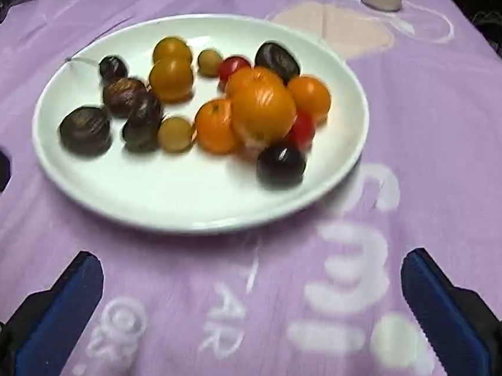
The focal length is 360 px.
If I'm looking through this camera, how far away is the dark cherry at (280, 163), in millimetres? 222 millimetres
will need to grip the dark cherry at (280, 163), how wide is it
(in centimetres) 3.0 centimetres
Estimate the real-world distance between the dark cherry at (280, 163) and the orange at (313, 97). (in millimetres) 67 millimetres
